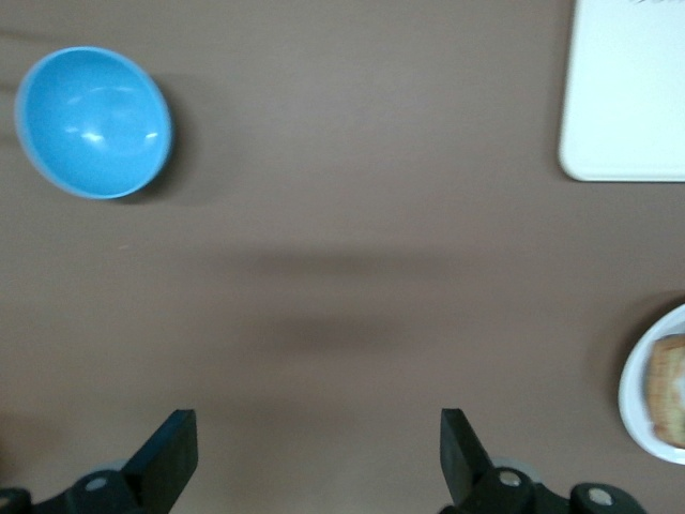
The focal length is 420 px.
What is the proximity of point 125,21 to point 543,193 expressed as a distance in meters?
0.471

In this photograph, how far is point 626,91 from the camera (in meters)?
0.432

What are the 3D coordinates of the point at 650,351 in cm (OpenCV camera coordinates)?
(34.9, 10.3, 47.1)

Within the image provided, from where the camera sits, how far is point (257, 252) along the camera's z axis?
1.524 ft

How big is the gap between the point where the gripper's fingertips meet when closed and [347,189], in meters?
0.321

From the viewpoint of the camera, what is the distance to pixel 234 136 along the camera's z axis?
17.22 inches

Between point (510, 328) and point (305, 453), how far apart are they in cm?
29.6

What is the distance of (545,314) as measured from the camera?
1.599 feet

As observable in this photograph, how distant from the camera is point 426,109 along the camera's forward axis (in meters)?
0.436

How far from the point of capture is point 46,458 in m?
0.516

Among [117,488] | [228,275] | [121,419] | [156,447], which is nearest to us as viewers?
[117,488]

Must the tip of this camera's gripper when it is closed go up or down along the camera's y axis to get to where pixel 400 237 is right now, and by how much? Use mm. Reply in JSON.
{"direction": "up", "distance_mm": 90}

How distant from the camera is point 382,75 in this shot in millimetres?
427

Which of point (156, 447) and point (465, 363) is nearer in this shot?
point (156, 447)

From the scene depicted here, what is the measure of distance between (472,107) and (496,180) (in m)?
0.082

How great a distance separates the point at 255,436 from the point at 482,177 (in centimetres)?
41.0

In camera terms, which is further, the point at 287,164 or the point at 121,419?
the point at 121,419

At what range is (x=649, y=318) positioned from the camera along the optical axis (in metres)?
0.491

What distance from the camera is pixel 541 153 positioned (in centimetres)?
44.7

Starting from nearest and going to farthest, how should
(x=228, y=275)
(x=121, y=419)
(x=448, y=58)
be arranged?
(x=448, y=58)
(x=228, y=275)
(x=121, y=419)

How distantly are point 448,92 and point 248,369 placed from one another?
385mm

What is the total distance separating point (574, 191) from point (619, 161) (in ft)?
0.181

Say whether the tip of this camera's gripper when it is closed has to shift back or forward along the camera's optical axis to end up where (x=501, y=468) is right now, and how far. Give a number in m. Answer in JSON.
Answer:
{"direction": "back", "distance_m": 0.054}

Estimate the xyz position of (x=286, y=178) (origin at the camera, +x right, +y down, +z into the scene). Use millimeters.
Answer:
(-64, -90, 448)

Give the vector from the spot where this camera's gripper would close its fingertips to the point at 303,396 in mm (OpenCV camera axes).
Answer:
(-41, 102, 340)

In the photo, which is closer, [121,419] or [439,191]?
[439,191]

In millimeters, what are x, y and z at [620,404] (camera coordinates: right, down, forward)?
(343, 178, 515)
